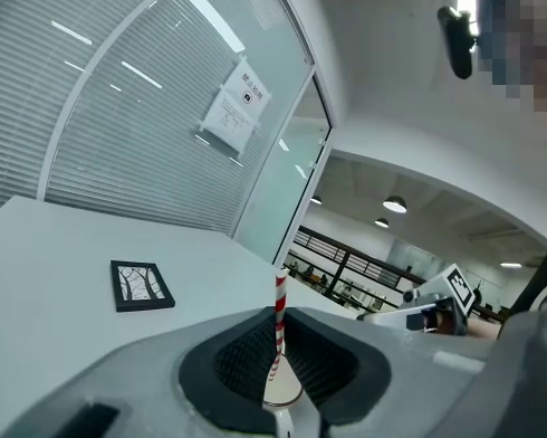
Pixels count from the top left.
> How far does the camera sit from point 142,135? [mm]
The depth is 559 millimeters.
> How far is point 142,135 to point 282,151? [mm]
Just about 1103 millimeters.
> Tell me the distance between the camera and point 240,79. [mm]
Roughly 775 millimeters from the viewpoint.
